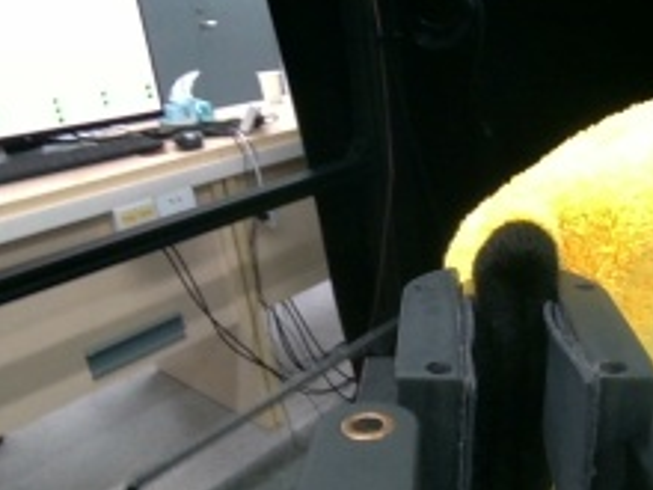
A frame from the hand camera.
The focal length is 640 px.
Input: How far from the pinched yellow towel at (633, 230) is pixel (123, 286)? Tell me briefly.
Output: About 4.4ft.
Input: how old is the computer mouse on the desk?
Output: Can't tell the mouse's age from a photo.
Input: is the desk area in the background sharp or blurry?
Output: It's blurry, with little fine detail visible.
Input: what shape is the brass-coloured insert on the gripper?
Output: a round ring
